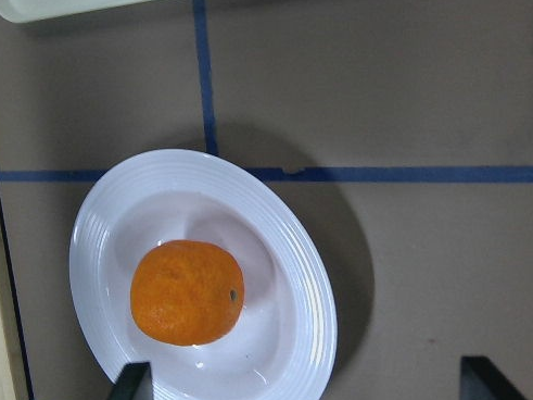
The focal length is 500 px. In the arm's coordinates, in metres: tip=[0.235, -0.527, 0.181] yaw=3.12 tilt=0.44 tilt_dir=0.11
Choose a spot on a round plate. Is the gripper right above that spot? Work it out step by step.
Round plate: pixel (240, 388)
Going straight down, the gripper lands at: (404, 239)
Offset right in the picture: about -0.115 m
Offset up in the picture: about -0.123 m
Picture right, in the arm's axes = (cos(yaw), sin(yaw)) = (cos(3.12), sin(3.12)) = (-1.000, 0.022)
Picture up, in the arm's axes = (-sin(yaw), cos(yaw)) = (-0.022, -1.000)
Move = offset right * picture right + offset up * picture up = -0.115 * (-1.000, 0.022) + (-0.123) * (-0.022, -1.000) = (0.118, 0.120) m
Target = tip + move = (0.235, -0.527) + (0.118, 0.120) = (0.353, -0.407) m
Distance to move = sqrt(0.118^2 + 0.120^2) = 0.168 m
Lined up (within 0.02 m)? 0.168 >= 0.02, so no
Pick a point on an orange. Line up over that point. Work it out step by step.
Orange: pixel (188, 285)
Going straight down, the gripper lands at: (404, 239)
Offset right in the picture: about -0.123 m
Offset up in the picture: about -0.027 m
Picture right, in the arm's axes = (cos(yaw), sin(yaw)) = (cos(3.12), sin(3.12)) = (-1.000, 0.022)
Picture up, in the arm's axes = (-sin(yaw), cos(yaw)) = (-0.022, -1.000)
Move = offset right * picture right + offset up * picture up = -0.123 * (-1.000, 0.022) + (-0.027) * (-0.022, -1.000) = (0.124, 0.024) m
Target = tip + move = (0.235, -0.527) + (0.124, 0.024) = (0.359, -0.503) m
Distance to move = sqrt(0.124^2 + 0.024^2) = 0.126 m
Lined up before moving (within 0.02 m)? 0.126 >= 0.02, so no
